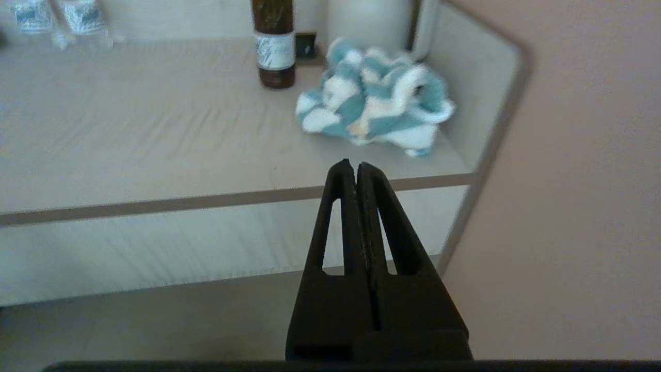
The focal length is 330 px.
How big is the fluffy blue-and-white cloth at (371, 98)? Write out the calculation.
Physical size ≈ 16.7 cm
Edges: (320, 84), (446, 119)
Size in the image = √((446 − 320)² + (119 − 84)²) = 131 px
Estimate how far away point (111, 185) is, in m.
0.393
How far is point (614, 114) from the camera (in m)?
0.261
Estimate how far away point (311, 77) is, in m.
0.620
